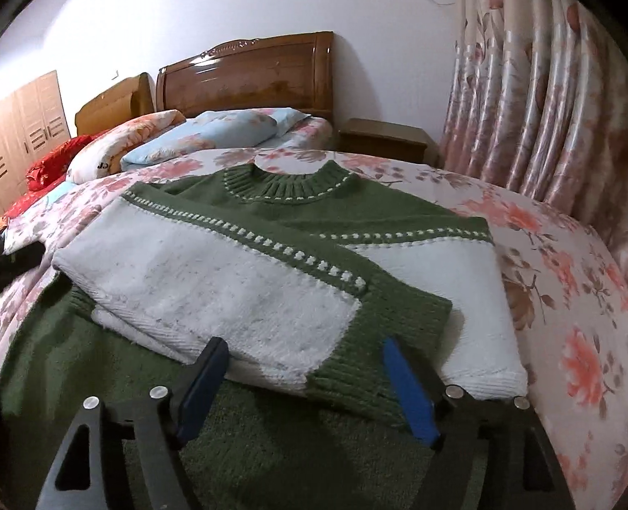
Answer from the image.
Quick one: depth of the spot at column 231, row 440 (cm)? 9 cm
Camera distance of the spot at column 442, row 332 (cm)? 12 cm
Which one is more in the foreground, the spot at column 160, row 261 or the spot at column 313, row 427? the spot at column 313, row 427
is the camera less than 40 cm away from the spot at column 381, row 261 yes
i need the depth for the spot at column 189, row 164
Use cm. 38 cm
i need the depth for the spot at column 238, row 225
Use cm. 20 cm
